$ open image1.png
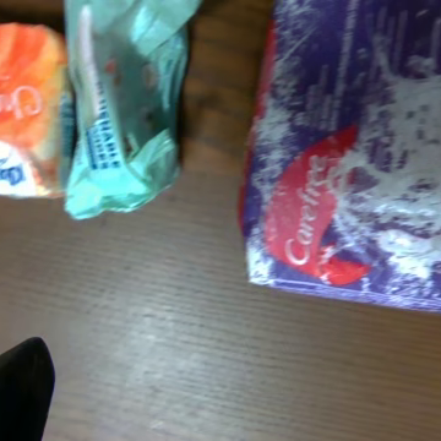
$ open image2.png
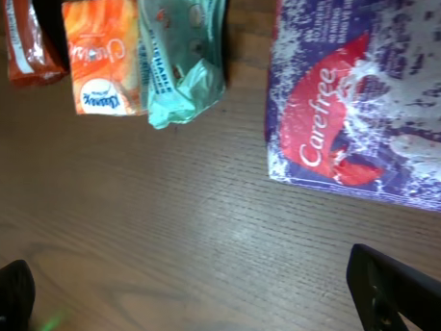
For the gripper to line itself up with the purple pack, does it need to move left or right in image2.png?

Right

